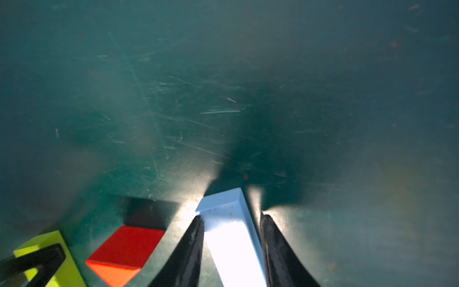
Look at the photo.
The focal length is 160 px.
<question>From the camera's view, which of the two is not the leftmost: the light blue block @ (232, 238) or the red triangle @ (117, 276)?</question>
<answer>the light blue block</answer>
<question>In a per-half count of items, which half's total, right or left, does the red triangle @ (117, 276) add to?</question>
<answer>left</answer>
